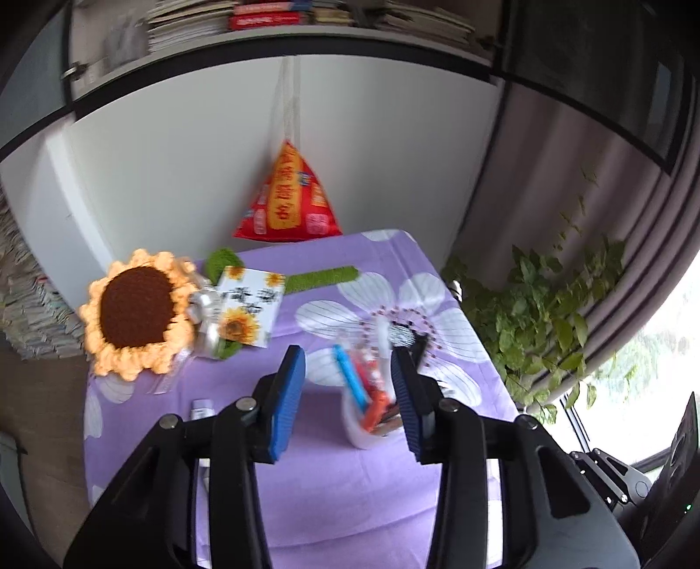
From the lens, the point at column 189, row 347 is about 28.3 centimeters away.
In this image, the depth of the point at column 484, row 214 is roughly 80.8 centimeters.
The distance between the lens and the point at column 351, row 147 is 54.7 centimeters.
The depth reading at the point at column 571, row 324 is 46.3 centimeters.
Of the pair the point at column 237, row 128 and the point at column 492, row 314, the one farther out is the point at column 492, row 314.
